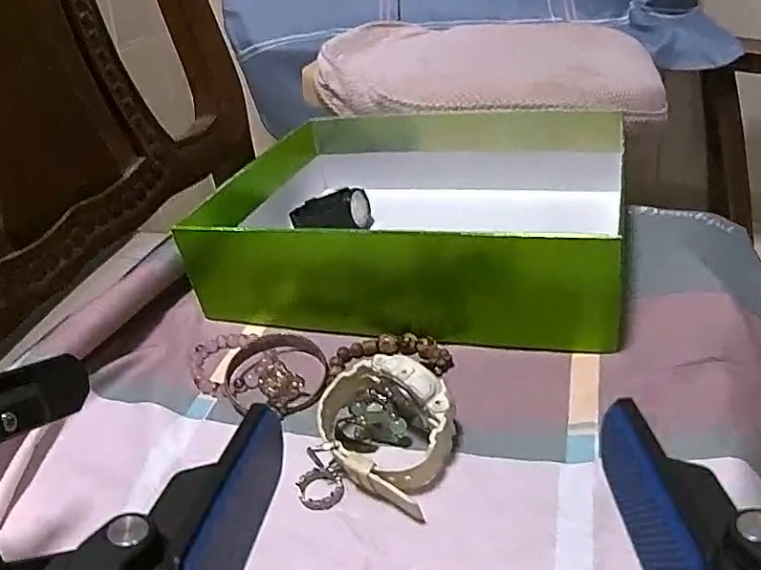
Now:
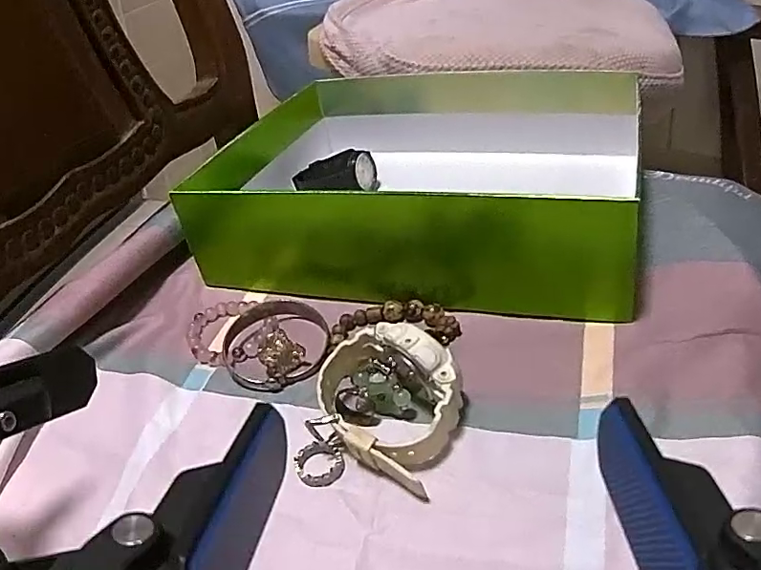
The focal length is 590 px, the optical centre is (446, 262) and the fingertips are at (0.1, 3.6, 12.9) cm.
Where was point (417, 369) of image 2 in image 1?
[413, 399]
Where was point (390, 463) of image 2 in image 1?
[388, 487]
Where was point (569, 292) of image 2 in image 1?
[557, 325]
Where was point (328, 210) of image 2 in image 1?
[325, 247]
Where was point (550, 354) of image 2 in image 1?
[538, 384]
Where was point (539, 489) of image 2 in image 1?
[530, 510]
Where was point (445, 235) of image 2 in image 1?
[438, 271]
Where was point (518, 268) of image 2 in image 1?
[508, 302]
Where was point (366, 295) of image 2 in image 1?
[362, 329]
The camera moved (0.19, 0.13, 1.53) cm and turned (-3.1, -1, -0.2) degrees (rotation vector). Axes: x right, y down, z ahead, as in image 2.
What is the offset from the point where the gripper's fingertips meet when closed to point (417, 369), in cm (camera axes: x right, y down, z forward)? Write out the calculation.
Match in image 1: (413, 399)
Lens distortion: small
With the camera's turn undone = (413, 399) rotated by (3.1, 1, 0.2) degrees = (423, 366)
Shift in x = 423 - 417 = 6 px, too small to triangulate
Depth: about 25.1 cm
Right of the camera = (x - centre x) * depth / focal length = (417 - 446) * 25.1 / 590 = -1.2 cm
Down from the camera = (y - centre y) * depth / focal length = (369 - 262) * 25.1 / 590 = 4.6 cm
Offset = (right, down, depth) - fingertips = (-1.2, 4.6, 25.1) - (0.1, 3.6, 12.9) = (-1.3, 1.0, 12.2) cm
Between the fingers? no
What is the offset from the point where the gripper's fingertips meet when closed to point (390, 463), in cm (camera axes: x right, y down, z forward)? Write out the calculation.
Match in image 1: (388, 487)
Lens distortion: too large to triangulate
Depth: about 23.2 cm
Right of the camera: about -2.3 cm
Down from the camera: about 8.3 cm
Offset = (right, down, depth) - fingertips = (-2.3, 8.3, 23.2) - (0.1, 3.6, 12.9) = (-2.4, 4.7, 10.3) cm
Between the fingers? no
